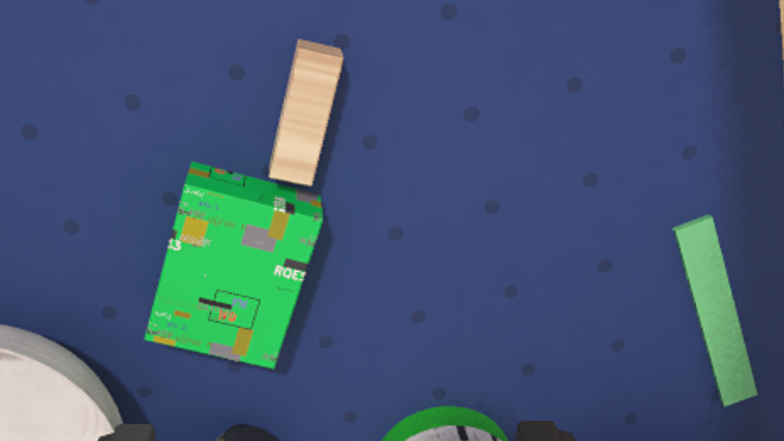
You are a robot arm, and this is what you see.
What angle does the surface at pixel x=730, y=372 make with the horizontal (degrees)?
Roughly 0°.
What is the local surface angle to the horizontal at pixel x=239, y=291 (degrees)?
Roughly 0°.
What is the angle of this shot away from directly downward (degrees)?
Roughly 25°.
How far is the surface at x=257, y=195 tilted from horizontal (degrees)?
Roughly 89°.
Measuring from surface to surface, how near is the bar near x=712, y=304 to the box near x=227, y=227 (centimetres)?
Roughly 16.1 cm.
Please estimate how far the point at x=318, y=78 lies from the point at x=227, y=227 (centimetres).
Roughly 7.0 cm.
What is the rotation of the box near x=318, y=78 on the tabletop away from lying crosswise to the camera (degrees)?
Roughly 75°.
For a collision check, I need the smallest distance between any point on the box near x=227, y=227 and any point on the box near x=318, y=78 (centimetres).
Roughly 0.8 cm.
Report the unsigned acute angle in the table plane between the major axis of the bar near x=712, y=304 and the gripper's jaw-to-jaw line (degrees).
Roughly 68°.
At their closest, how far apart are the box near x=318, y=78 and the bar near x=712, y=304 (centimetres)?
Roughly 16.7 cm.
